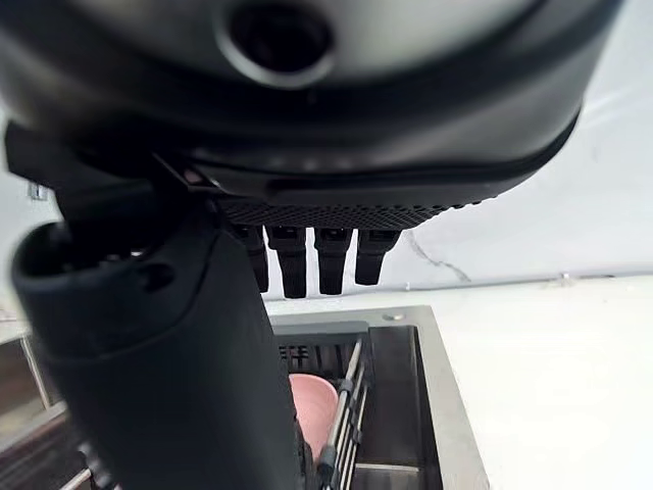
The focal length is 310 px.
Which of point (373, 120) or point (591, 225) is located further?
point (591, 225)

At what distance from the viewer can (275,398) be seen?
75 millimetres

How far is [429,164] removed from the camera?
2.34 inches

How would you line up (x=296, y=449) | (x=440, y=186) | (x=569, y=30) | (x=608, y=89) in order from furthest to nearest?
(x=608, y=89) > (x=296, y=449) > (x=440, y=186) > (x=569, y=30)

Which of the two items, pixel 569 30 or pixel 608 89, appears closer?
pixel 569 30

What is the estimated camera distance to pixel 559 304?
39.0 centimetres

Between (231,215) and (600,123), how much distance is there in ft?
1.750

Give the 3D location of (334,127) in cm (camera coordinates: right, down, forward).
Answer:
(0.1, -2.1, 5.0)

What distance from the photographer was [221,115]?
0.048m

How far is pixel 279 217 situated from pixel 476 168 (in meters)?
0.048

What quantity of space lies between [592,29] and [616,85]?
51.7 centimetres

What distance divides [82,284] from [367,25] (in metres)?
0.053

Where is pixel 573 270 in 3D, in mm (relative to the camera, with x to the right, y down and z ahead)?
(366, 21, 454)

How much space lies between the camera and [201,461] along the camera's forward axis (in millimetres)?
61

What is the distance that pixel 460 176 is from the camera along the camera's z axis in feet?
0.204

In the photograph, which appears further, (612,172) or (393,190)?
(612,172)

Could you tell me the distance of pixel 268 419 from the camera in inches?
2.85

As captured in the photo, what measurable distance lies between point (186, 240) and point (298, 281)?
0.121 metres

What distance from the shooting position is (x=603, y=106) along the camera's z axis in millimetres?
399

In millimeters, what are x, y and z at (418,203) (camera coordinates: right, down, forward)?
(22, -12, 73)

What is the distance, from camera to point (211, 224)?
6.1cm

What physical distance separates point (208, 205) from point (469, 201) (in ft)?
0.196

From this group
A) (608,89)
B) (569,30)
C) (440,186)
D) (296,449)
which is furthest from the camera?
(608,89)
